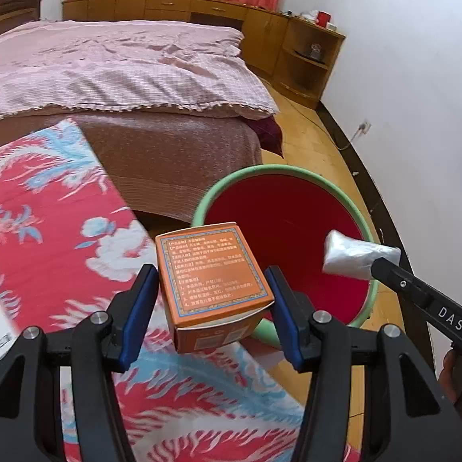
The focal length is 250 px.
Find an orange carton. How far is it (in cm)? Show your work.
Pixel: (211, 283)
Opposite edges: (163, 296), (264, 275)
Apparent size = √((264 - 163)² + (296 - 275)²) = 103 px
Real size ≈ 4.5 cm
Distance from the camera = focal length × real size / apparent size = 250 × 4.5 / 103 = 10.9 cm
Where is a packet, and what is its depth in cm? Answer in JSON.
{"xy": [357, 257], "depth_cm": 18.2}
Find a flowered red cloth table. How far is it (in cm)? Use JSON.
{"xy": [49, 231], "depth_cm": 19.4}
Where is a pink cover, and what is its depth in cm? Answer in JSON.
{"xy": [89, 67], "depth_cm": 60.1}
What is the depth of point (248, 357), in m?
0.154
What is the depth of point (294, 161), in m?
1.369
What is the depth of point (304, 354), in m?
0.065
